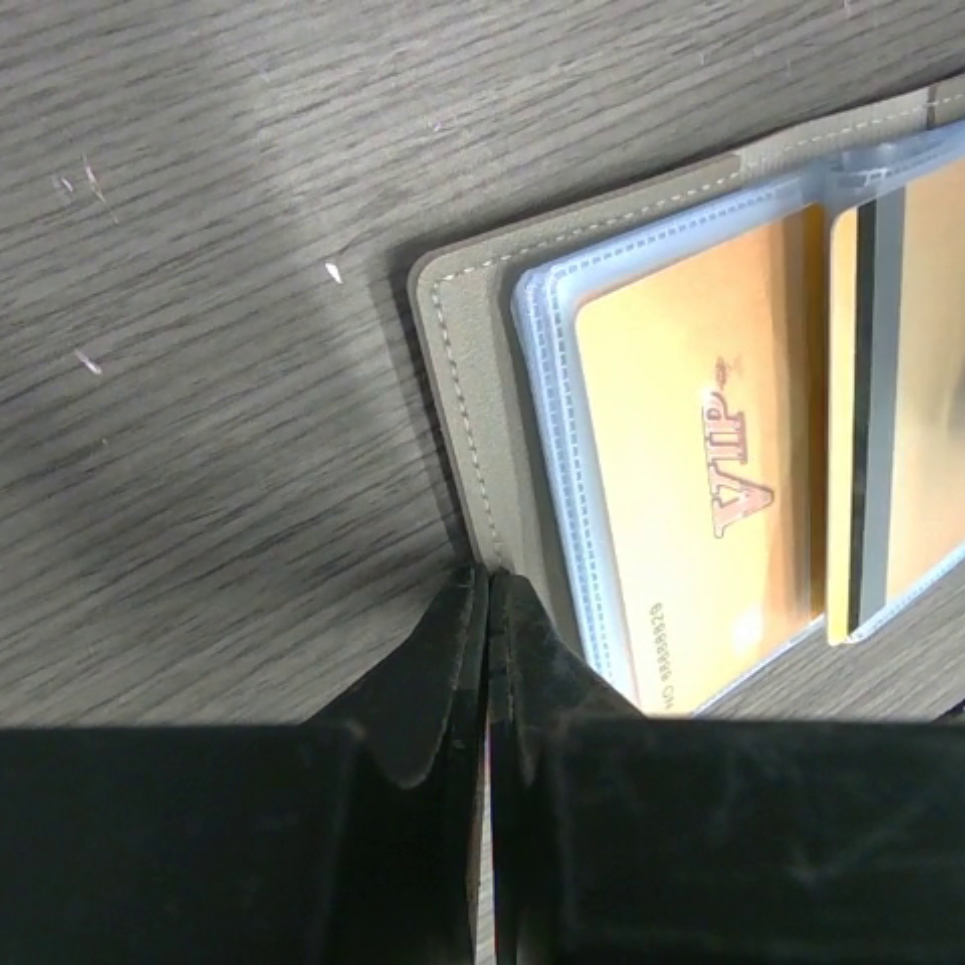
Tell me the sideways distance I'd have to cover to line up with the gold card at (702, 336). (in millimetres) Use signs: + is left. -37
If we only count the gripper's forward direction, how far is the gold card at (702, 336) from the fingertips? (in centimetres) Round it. 3
